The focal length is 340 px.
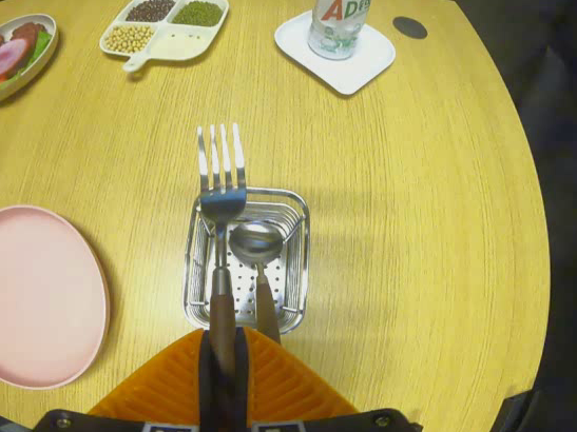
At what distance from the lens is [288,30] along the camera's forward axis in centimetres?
38.1

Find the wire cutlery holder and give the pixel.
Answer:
(299, 247)

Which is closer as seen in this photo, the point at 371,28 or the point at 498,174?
the point at 498,174

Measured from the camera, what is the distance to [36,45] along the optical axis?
325 millimetres

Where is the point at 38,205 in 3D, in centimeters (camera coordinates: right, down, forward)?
(-26.3, -0.7, 29.1)

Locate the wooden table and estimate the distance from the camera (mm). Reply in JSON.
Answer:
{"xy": [419, 226], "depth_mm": 320}

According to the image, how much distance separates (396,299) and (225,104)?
0.947 ft

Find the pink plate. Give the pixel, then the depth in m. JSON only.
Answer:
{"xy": [29, 296], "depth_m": 0.256}

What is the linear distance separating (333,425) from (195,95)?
0.374 m

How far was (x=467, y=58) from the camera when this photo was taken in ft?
1.378

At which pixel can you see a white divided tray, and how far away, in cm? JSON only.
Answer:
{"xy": [166, 28], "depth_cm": 36.2}

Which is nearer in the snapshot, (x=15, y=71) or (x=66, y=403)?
(x=66, y=403)

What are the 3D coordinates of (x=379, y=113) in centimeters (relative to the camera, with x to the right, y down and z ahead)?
(10.8, -13.1, 36.4)

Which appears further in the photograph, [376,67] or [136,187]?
[376,67]

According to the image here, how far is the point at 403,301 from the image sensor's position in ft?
0.958

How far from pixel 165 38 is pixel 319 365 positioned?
45.8cm

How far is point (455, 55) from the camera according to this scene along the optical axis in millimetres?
418

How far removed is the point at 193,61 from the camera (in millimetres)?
366

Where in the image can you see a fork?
[222,226]

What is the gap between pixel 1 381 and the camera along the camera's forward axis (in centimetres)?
21.8

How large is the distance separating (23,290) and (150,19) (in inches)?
16.93

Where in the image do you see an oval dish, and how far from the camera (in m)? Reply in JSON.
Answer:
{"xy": [4, 59], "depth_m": 0.306}

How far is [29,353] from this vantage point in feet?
0.767
